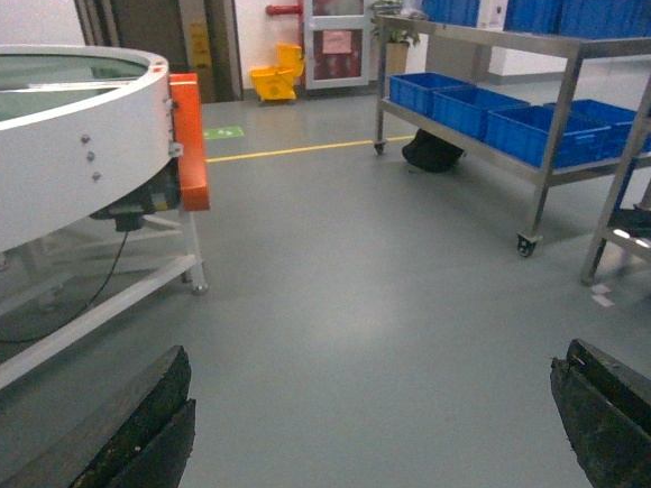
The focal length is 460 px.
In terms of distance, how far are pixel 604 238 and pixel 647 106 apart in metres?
0.503

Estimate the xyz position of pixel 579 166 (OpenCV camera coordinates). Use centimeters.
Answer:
(109.6, -33.5, 192.3)

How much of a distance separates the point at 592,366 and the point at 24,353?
4.939 ft

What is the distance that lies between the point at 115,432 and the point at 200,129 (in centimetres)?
148.5

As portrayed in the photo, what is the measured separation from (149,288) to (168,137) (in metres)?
0.544

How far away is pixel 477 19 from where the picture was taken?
221.3 centimetres

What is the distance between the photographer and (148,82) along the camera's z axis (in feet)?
4.143

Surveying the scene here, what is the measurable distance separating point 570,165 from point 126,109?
68.13 inches

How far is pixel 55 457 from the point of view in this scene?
0.224 feet

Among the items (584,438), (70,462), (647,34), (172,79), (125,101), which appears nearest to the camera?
(70,462)

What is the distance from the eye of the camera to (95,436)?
0.071 meters

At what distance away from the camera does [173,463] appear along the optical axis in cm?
10.6

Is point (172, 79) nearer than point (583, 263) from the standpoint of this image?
Yes

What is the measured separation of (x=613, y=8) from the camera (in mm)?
1727

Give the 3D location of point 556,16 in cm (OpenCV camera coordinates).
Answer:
(102.2, -101.3, 198.3)

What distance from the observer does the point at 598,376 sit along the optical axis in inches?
3.45

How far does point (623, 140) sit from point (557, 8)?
65.6 centimetres

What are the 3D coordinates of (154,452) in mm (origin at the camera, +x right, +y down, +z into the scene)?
(-31, 38, 83)

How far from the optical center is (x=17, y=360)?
1.249 m

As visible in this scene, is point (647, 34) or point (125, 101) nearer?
point (125, 101)

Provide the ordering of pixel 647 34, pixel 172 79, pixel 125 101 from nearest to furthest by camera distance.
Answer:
1. pixel 125 101
2. pixel 172 79
3. pixel 647 34

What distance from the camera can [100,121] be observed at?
1.068 m

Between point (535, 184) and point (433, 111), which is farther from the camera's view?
point (433, 111)
